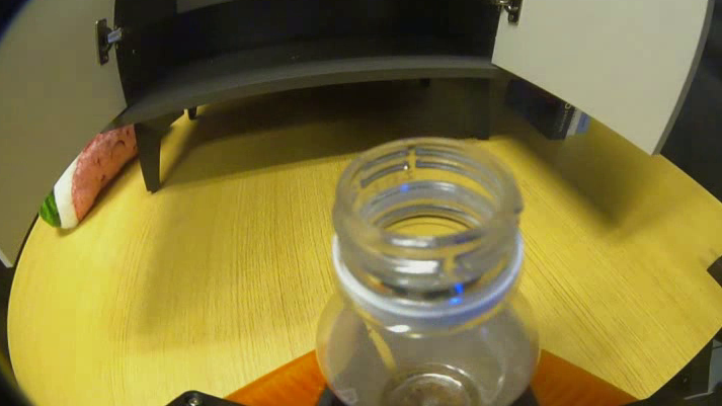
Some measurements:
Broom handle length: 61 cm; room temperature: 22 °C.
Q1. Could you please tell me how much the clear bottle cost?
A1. The photo can't show that.

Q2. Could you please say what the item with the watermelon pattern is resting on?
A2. The yellowish wooden surface.

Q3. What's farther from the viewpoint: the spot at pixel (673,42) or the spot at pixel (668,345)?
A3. The spot at pixel (668,345).

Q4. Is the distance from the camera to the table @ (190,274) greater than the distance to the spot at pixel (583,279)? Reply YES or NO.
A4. YES.

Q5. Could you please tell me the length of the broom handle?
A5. 61 cm

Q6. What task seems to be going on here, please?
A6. A gripper seems to be holding a clear open bottle in front of an open cabinet, perhaps to put it inside.

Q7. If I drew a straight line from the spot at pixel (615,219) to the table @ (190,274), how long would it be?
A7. Approx. 42.3 centimeters.

